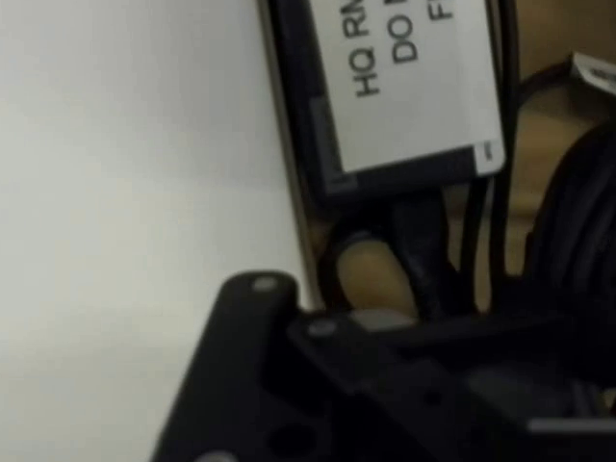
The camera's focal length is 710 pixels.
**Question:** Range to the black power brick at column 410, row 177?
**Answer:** 18.4 cm.

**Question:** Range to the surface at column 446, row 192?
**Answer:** 19.7 cm.

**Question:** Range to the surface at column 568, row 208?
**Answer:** 16.0 cm.

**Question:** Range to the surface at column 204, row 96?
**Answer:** 19.6 cm.

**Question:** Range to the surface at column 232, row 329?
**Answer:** 12.0 cm.

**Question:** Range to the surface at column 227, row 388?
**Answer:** 10.4 cm.

